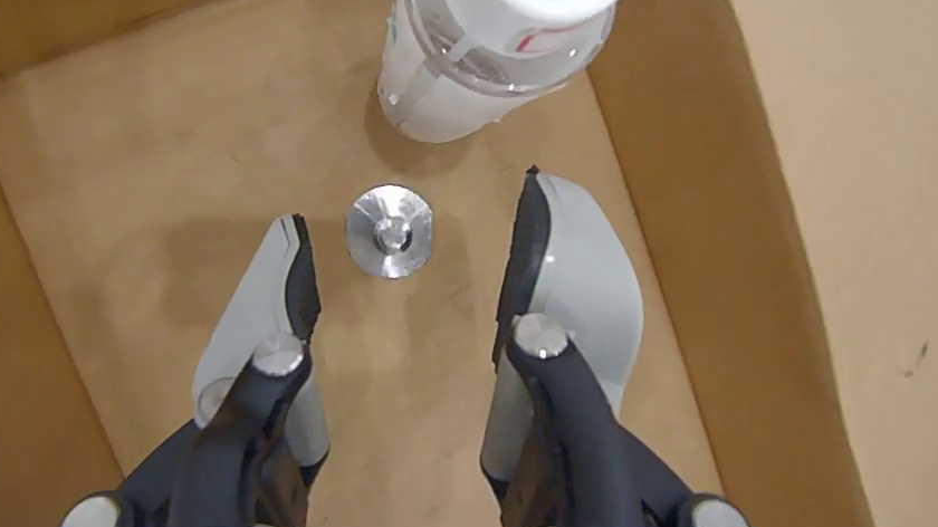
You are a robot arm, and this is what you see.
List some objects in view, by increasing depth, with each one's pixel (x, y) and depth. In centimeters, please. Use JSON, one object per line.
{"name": "round metal part", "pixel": [279, 354], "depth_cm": 8.8}
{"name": "round metal part", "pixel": [539, 336], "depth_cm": 8.9}
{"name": "round metal part", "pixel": [389, 228], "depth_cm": 18.4}

